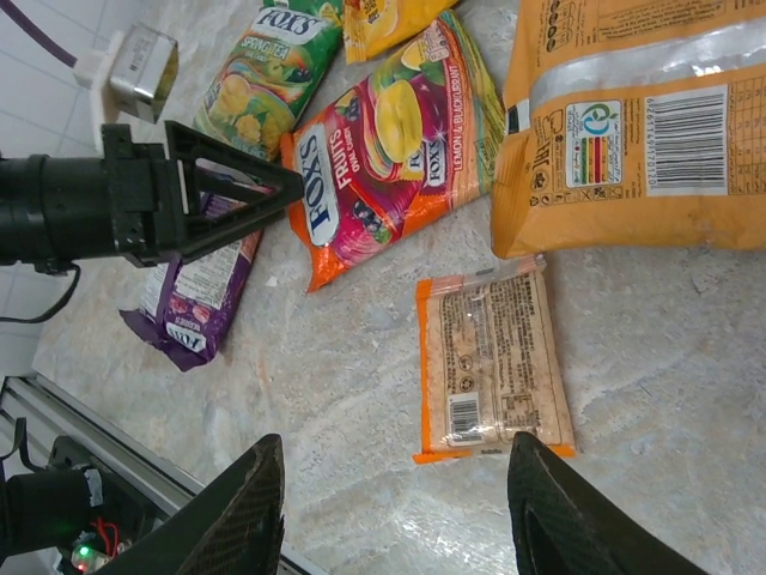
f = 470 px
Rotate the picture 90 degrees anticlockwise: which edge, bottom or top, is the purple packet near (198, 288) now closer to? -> bottom
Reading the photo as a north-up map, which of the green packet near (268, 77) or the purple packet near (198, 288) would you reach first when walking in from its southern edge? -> the purple packet
